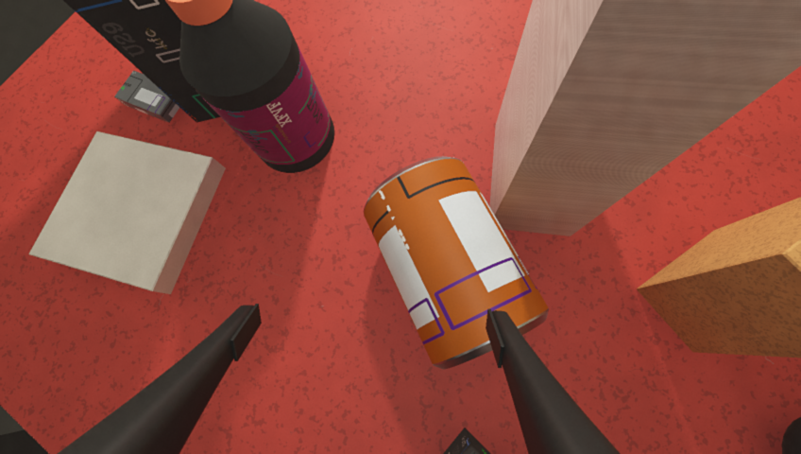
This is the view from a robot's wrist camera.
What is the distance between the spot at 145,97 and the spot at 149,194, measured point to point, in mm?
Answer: 98
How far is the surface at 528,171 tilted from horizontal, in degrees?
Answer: 90
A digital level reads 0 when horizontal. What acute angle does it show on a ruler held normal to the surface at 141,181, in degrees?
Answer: 90
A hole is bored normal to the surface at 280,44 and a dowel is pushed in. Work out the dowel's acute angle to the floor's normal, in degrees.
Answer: 54
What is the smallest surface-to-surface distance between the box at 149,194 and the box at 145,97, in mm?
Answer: 29
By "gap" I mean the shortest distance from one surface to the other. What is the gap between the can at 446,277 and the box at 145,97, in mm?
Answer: 210
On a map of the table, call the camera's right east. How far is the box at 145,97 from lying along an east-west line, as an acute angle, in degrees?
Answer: 24
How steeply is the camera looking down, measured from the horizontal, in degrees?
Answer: 72
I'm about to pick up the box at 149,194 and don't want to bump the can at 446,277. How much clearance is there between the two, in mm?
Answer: 136
